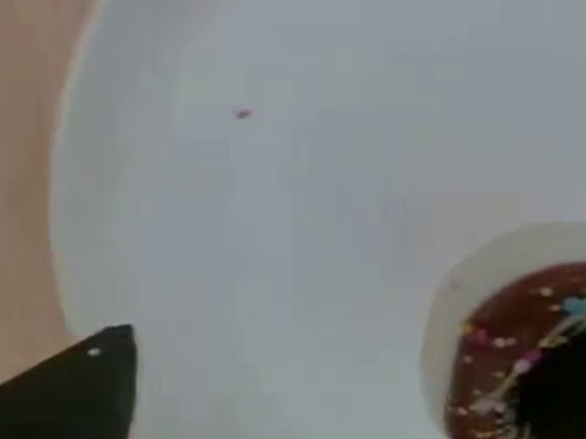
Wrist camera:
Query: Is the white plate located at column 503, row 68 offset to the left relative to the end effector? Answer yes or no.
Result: No
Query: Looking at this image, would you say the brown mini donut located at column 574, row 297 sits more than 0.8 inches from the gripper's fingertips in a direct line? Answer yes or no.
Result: Yes
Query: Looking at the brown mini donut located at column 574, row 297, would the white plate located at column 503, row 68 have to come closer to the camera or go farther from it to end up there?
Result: closer
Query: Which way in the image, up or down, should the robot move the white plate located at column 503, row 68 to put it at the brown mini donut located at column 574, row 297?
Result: down
